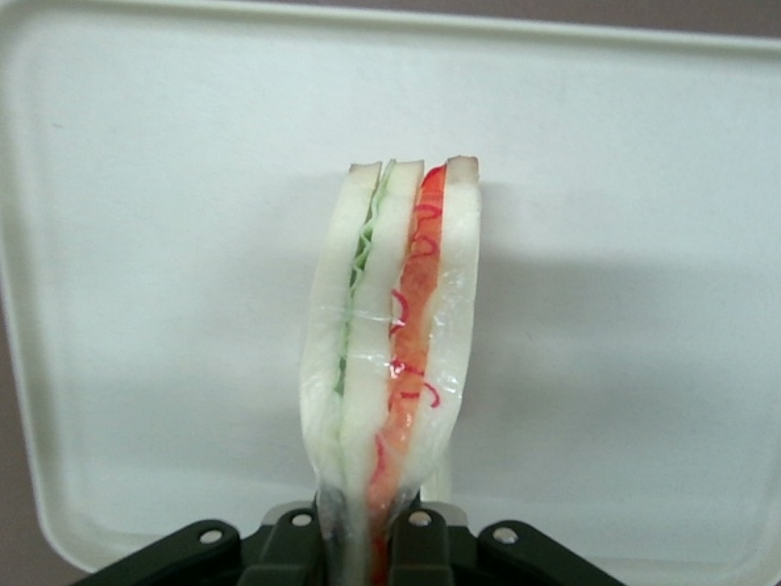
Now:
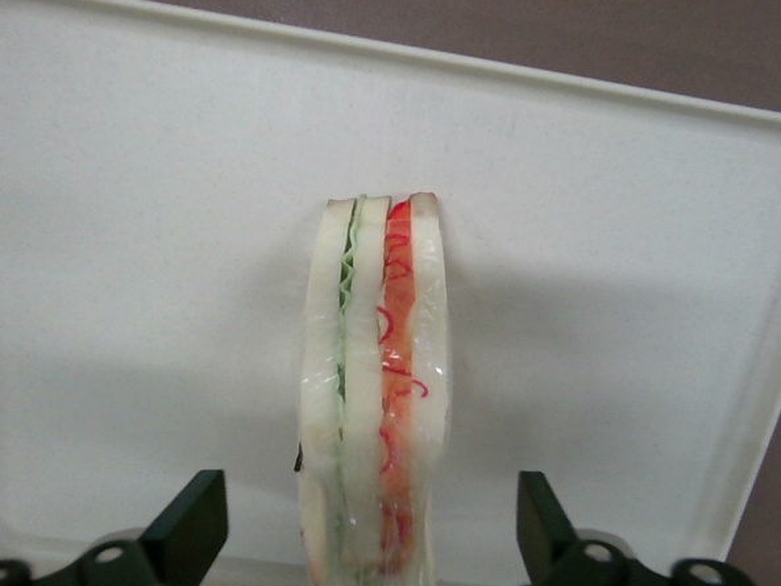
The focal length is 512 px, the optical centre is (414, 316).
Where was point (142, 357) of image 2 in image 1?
[211, 352]
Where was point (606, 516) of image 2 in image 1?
[680, 477]
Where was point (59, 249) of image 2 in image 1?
[125, 252]
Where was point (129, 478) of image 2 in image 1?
[206, 472]
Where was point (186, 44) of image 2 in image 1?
[233, 37]
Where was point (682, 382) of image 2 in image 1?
[752, 335]
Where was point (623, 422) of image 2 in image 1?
[692, 380]
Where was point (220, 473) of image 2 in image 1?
on the gripper
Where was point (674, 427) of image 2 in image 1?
[746, 381]
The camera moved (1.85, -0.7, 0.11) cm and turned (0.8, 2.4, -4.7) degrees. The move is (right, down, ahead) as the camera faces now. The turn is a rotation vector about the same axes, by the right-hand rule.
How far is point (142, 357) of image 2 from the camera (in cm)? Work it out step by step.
Same point in image 1: (211, 352)
Lens distortion: small
Without the rotation = (211, 352) rotated by (-0.8, -2.4, 4.7) degrees = (183, 342)
Disparity in x = 183 − 142 = 41 px
Pixels from centre = 183 − 414 = -231 px
Depth = (focal length × move right − pixels from centre × move ahead) / disparity = (512 × 1.85 − (-231) × 0.11) / 41 = (947.2 − (-25.41)) / 41 = 972.61 / 41 = 23.7 cm
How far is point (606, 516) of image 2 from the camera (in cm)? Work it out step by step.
Same point in image 1: (680, 477)
Lens distortion: small
Without the rotation = (680, 477) rotated by (-0.8, -2.4, 4.7) degrees = (641, 502)
Disparity in x = 641 − 606 = 35 px
Pixels from centre = 641 − 414 = 227 px
Depth = (focal length × move right − pixels from centre × move ahead) / disparity = (512 × 1.85 − 227 × 0.11) / 35 = (947.2 − 24.97) / 35 = 922.23 / 35 = 26.3 cm
